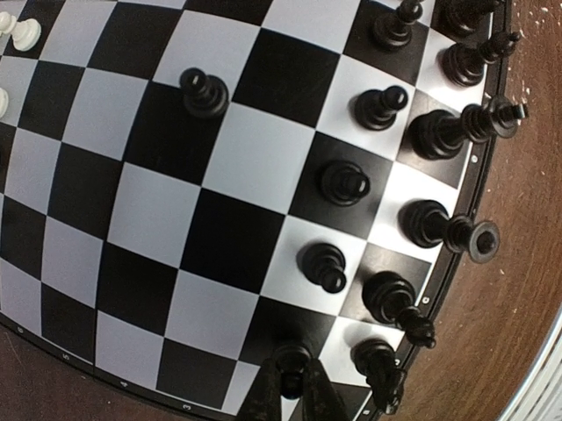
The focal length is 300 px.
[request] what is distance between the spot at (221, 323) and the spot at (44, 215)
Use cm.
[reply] 8.9 cm
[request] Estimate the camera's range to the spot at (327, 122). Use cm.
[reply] 10.0 cm
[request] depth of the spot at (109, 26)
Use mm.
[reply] 88 mm
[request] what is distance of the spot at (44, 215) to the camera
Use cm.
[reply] 9.6 cm
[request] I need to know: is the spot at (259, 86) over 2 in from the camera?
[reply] Yes
